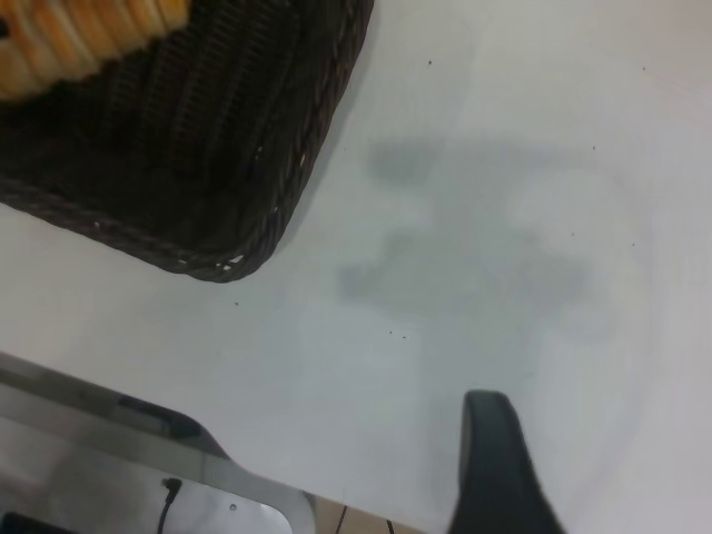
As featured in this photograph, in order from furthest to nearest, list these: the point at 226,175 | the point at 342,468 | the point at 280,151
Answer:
the point at 342,468 → the point at 226,175 → the point at 280,151

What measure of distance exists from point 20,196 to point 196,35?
0.150 m

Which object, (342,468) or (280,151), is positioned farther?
(342,468)

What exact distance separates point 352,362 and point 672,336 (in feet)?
0.709

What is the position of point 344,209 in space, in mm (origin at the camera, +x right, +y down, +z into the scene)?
(-4, -42, 449)

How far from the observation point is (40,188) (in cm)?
35.2

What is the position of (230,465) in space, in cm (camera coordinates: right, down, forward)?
(-14.8, 24.0, 84.5)

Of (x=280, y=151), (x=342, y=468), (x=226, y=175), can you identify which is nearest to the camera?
(x=280, y=151)

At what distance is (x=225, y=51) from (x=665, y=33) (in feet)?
0.915

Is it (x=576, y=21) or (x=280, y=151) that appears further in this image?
(x=576, y=21)

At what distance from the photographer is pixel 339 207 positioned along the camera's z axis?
1.473 ft

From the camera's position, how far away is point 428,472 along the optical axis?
18.60 inches

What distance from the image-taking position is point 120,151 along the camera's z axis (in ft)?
1.374

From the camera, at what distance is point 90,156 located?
1.320 feet

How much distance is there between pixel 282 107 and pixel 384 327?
16.0 centimetres

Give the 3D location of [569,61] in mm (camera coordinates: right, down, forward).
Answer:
(140, -135, 436)

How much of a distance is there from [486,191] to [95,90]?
0.843ft

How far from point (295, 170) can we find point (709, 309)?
300mm

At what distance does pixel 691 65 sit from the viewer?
1.430 feet

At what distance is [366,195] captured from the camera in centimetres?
44.8

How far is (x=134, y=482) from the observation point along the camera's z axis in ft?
2.667

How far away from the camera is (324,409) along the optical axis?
46.7cm

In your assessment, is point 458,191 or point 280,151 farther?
point 458,191
